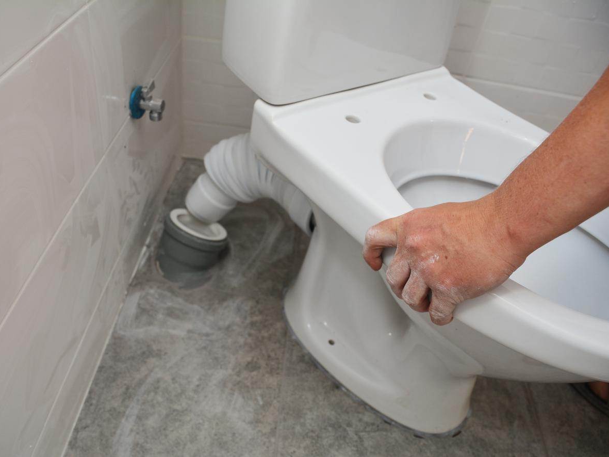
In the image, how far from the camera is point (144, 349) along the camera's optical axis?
0.81m

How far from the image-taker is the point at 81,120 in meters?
0.55

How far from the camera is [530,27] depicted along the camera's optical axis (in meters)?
0.90

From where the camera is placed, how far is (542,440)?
81 cm

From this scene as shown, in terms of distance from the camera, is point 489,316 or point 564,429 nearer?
point 489,316

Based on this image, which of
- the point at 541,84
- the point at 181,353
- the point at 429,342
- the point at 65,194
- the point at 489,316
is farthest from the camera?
the point at 541,84

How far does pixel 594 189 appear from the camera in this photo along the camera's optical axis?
0.34 meters

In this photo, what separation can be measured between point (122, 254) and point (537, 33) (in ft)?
2.75

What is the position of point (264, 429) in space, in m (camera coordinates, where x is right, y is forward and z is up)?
(-0.06, 0.75, -0.30)

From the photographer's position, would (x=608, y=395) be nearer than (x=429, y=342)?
No

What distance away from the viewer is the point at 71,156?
0.54 m

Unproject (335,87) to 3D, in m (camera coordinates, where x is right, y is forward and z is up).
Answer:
(0.04, 0.65, 0.18)

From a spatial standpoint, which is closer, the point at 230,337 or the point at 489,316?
the point at 489,316

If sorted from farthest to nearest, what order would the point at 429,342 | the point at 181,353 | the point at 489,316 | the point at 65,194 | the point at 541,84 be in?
the point at 541,84 → the point at 181,353 → the point at 429,342 → the point at 65,194 → the point at 489,316

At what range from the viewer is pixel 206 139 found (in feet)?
3.69

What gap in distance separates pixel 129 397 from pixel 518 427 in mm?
629

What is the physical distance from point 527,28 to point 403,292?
2.29 ft

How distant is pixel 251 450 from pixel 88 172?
0.45 meters

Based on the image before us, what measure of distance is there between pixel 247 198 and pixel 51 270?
0.39 m

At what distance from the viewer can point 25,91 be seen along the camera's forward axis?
420mm

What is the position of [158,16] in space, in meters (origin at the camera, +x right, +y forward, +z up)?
(-0.23, 0.78, 0.33)

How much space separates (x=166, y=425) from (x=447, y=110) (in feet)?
2.00

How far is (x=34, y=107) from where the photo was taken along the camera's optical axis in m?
0.44
